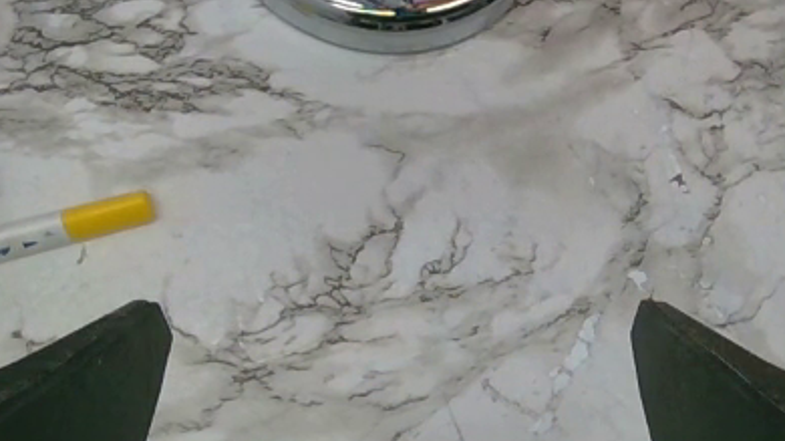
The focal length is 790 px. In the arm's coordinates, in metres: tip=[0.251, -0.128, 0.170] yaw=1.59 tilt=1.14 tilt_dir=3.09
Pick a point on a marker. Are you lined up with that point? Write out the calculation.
Marker: pixel (51, 230)
Spot straight below the gripper: (356, 374)
Gap right in the image ~ -0.113 m
Gap up in the image ~ 0.050 m
Image right, in the arm's axes = (cos(yaw), sin(yaw)) = (cos(1.59), sin(1.59)) = (-0.019, 1.000)
Image up, in the arm's axes = (-sin(yaw), cos(yaw)) = (-1.000, -0.019)
Move = gap right * image right + gap up * image up = -0.113 * (-0.019, 1.000) + 0.050 * (-1.000, -0.019) = (-0.048, -0.114) m
Target = tip + move = (0.251, -0.128) + (-0.048, -0.114) = (0.203, -0.242) m
Length of the move = sqrt((-0.048)**2 + (-0.114)**2) = 0.124 m
Lined up (within 0.02 m)? 0.124 >= 0.02, so no
